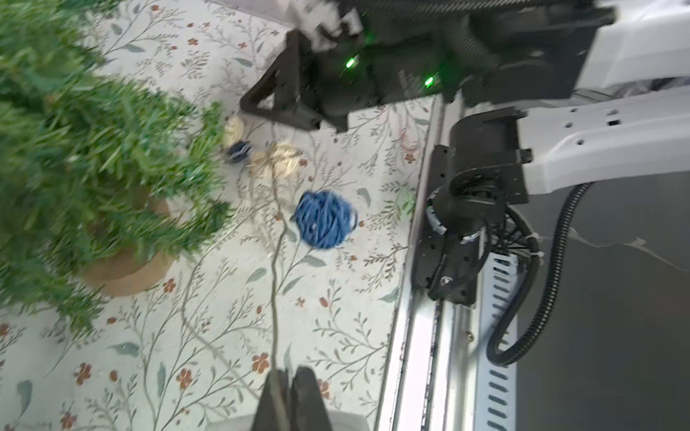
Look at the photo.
Figure out whether the surface at x=318, y=297 or the surface at x=431, y=54 is nearer the camera.
(A) the surface at x=318, y=297
(B) the surface at x=431, y=54
(B)
Tell me the distance from the viewpoint to the surface at x=567, y=312.
(A) 46.4 cm
(B) 27.5 cm
(C) 78.1 cm
(D) 16.4 cm
(A)
Tell me how far into the scene the surface at x=524, y=81 sits, measured from the camera.
(A) 3.2 cm
(B) 12.7 cm
(C) 25.4 cm
(D) 6.3 cm
(C)
Which is nearer in depth, the surface at x=518, y=315 or the surface at x=26, y=281?
(A) the surface at x=518, y=315
(B) the surface at x=26, y=281
(B)
